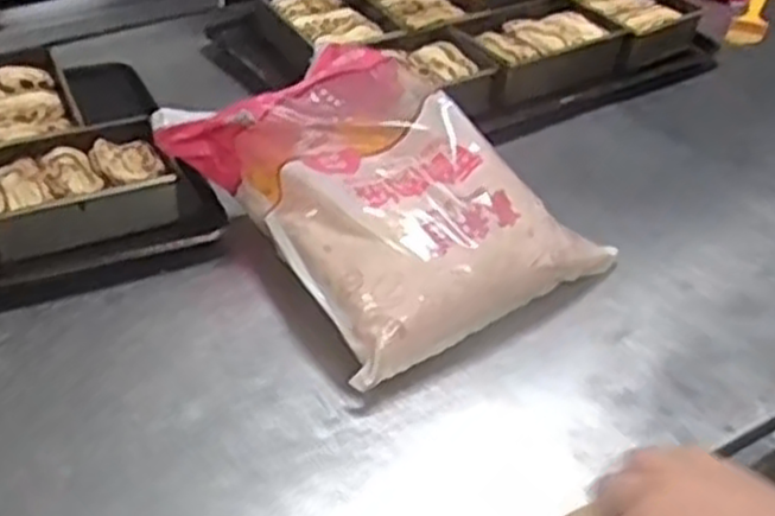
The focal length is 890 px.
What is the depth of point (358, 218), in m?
0.804
